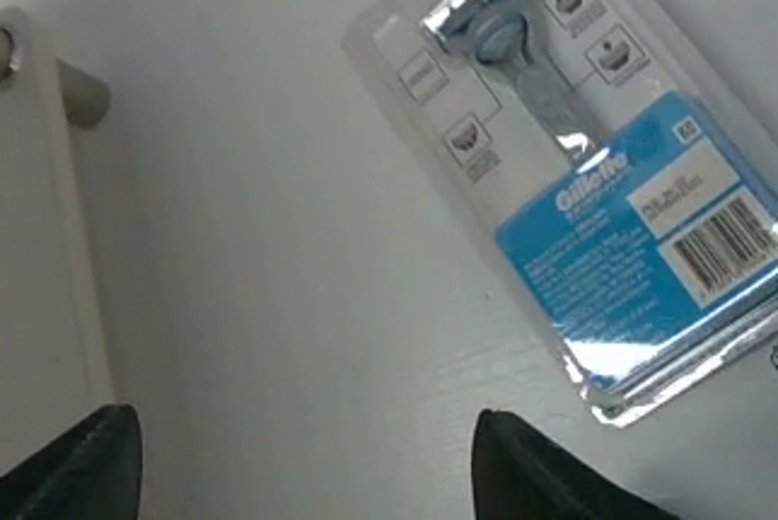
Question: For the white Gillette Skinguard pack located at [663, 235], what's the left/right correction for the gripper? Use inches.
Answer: 4.7 inches to the right

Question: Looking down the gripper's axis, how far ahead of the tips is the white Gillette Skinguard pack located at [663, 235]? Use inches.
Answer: 5.3 inches

